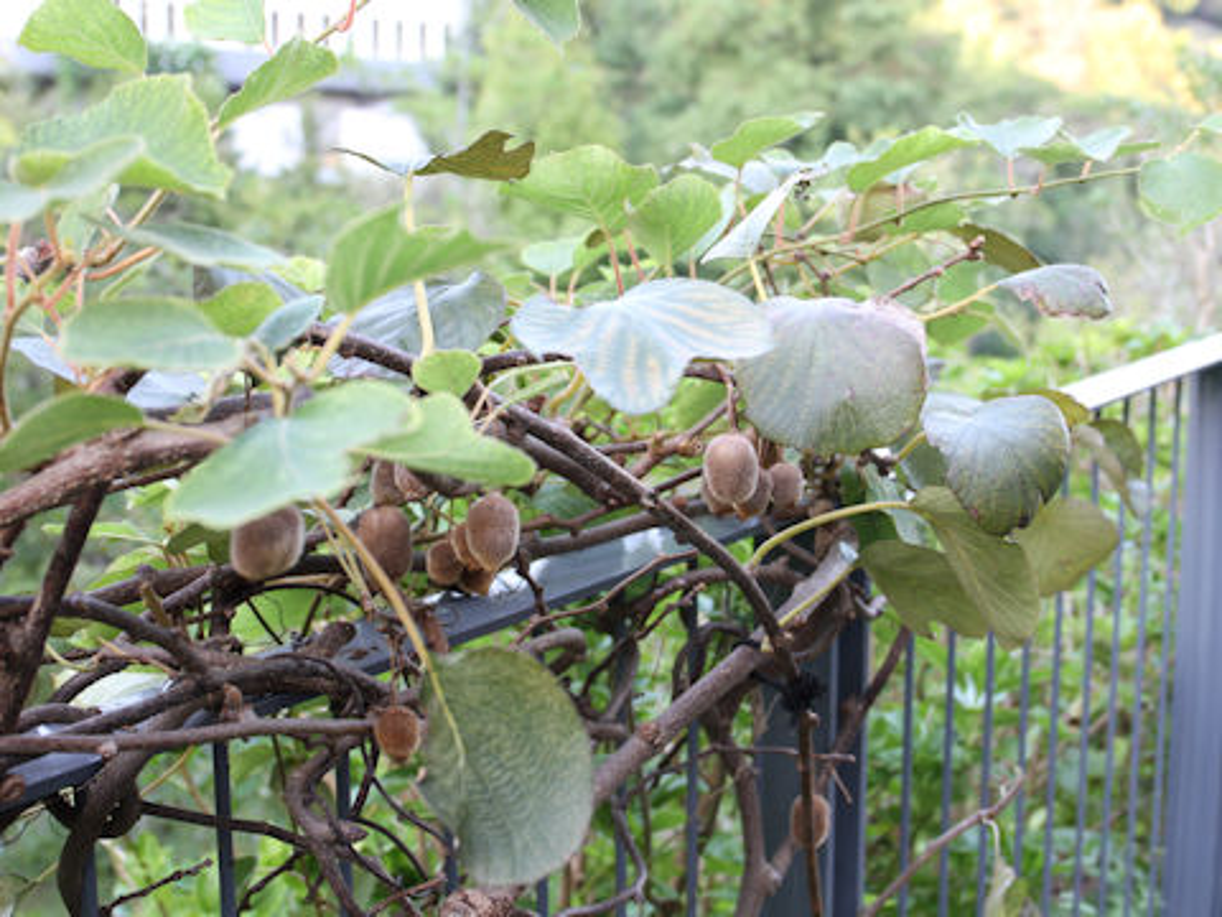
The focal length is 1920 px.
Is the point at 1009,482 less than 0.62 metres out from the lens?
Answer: no
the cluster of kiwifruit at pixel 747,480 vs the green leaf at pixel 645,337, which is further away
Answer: the cluster of kiwifruit
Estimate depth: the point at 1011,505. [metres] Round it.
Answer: 1.4 metres
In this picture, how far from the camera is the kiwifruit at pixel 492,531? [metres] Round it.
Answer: 1.3 metres
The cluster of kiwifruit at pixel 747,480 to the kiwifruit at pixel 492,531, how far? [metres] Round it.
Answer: 0.2 metres
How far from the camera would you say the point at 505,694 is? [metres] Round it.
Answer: 1.1 metres
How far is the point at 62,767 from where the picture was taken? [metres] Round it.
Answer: 1.2 metres
